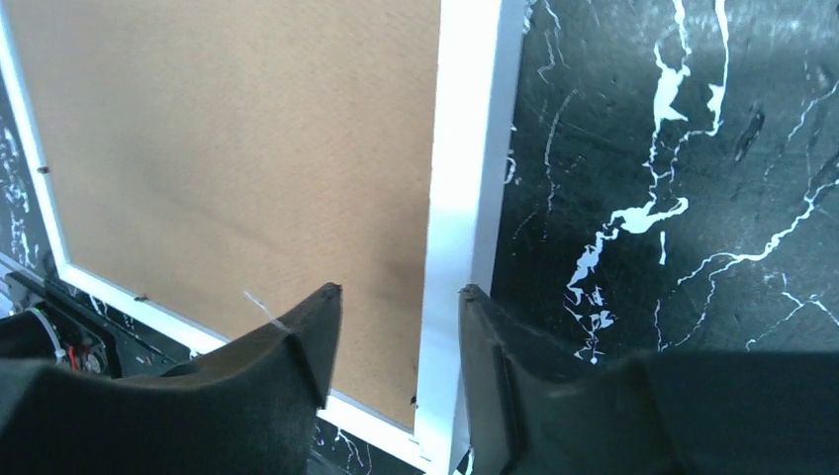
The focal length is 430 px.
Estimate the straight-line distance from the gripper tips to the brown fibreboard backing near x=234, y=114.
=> Around 12 cm.
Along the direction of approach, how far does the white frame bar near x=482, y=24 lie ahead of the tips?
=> Around 5 cm.
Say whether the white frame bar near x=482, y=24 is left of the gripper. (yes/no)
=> No.
